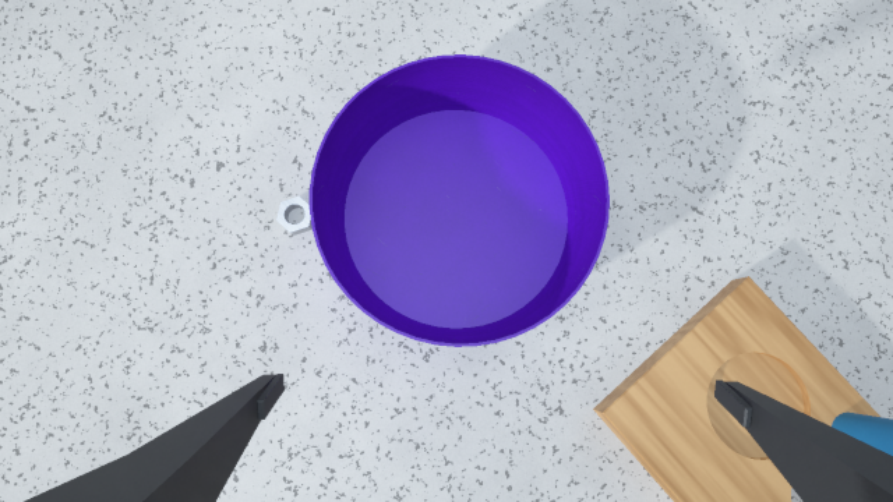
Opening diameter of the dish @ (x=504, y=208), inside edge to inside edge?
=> 10.2 centimetres.
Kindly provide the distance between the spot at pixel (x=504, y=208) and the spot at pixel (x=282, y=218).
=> 8.8 centimetres.
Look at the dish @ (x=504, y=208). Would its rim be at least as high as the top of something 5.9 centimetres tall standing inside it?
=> No.
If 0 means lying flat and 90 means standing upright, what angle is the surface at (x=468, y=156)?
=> 0°.
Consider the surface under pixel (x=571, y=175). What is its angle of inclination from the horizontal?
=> 77°.
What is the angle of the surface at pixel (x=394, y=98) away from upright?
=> 11°.
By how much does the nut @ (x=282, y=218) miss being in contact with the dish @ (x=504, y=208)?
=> 0.9 centimetres.
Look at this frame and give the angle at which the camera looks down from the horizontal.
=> 81°.
